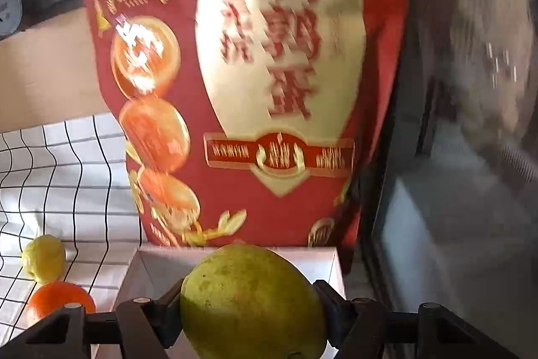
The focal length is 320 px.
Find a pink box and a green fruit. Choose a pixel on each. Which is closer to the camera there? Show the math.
Pink box: at (146, 264), depth ≈ 29.9 cm
Green fruit: at (252, 309), depth ≈ 9.8 cm
Comparison: 9.8 < 29.9
Closer to the camera: green fruit
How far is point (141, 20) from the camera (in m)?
0.207
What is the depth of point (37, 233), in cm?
36.2
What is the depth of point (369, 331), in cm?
7.4
